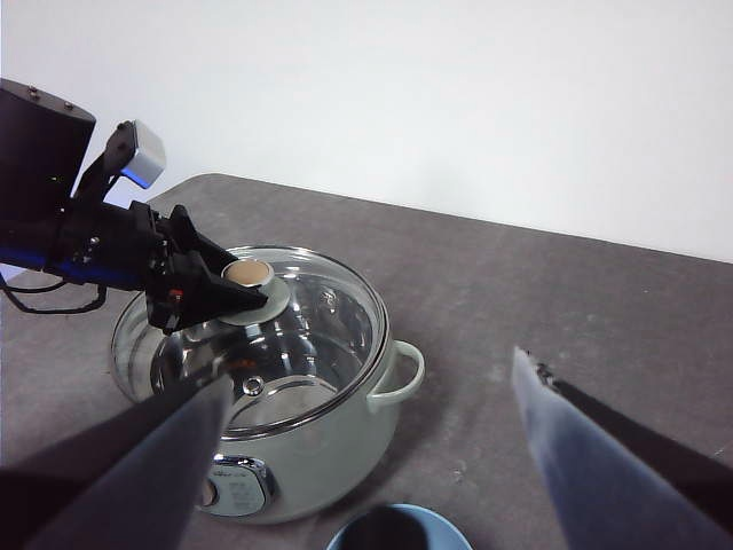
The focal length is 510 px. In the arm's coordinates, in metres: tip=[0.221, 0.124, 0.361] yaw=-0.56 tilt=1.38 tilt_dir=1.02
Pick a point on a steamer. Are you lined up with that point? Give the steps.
Steamer: at (326, 442)
Where the gripper would land if lowered vertically: below the image
Gap right in the image ≈ -0.043 m
Gap up in the image ≈ 0.175 m
Image right, in the arm's axes = (cos(yaw), sin(yaw)) = (cos(-0.56), sin(-0.56)) = (0.847, -0.531)
Image up, in the arm's axes = (-sin(yaw), cos(yaw)) = (0.531, 0.847)
Move = gap right · image right + gap up · image up = -0.043 · (0.847, -0.531) + 0.175 · (0.531, 0.847) = (0.057, 0.171) m
New position = tip + move = (0.221, 0.124) + (0.057, 0.171) = (0.278, 0.295) m
Distance to move = √(0.057² + 0.171²) = 0.180 m
Lined up (within 0.02 m)? 0.180 ≥ 0.02, so no
